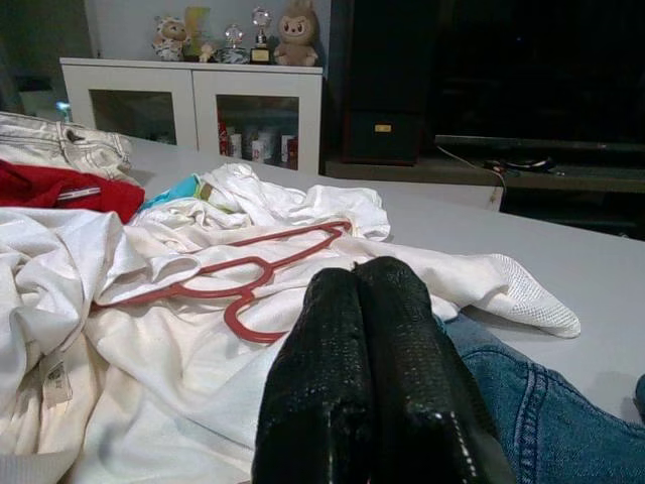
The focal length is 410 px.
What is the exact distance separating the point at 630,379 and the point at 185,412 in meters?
0.299

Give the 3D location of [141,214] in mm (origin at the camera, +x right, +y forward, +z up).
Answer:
(-237, 525, 30)

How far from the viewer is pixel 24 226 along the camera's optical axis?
12.40 inches

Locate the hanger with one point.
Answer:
[242,276]

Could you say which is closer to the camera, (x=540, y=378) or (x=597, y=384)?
(x=540, y=378)

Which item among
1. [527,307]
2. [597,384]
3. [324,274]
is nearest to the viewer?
[324,274]

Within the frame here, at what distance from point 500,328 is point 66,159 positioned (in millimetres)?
591

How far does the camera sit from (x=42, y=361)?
0.782ft

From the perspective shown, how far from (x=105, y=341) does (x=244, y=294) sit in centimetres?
9.8

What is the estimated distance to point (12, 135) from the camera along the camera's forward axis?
528 mm

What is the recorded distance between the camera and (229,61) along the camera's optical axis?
1.209 meters

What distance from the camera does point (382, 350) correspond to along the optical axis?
0.066m

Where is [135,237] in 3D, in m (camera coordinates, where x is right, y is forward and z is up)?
(-0.160, 0.343, 0.000)

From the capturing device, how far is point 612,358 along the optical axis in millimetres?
308

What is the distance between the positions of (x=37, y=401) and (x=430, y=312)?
0.251 m

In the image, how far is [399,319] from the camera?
7.2cm

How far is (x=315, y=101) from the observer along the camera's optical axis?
4.077 ft

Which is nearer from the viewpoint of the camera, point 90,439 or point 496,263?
point 90,439
